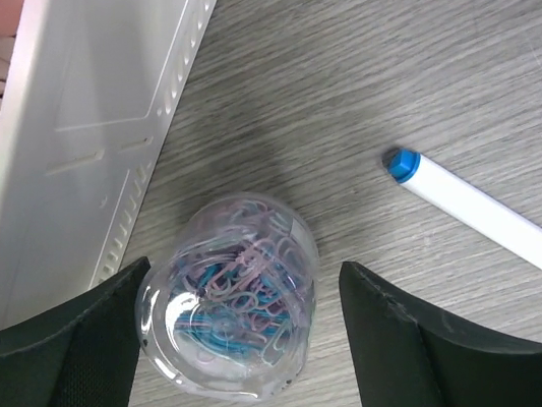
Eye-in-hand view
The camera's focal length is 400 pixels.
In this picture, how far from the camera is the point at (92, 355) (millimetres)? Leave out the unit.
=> 89
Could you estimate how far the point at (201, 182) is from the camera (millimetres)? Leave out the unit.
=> 164
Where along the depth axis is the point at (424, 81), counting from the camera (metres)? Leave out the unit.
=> 0.15
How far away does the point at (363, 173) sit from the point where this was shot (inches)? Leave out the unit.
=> 6
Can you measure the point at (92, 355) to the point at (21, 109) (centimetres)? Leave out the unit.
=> 6
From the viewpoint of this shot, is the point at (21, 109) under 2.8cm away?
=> No
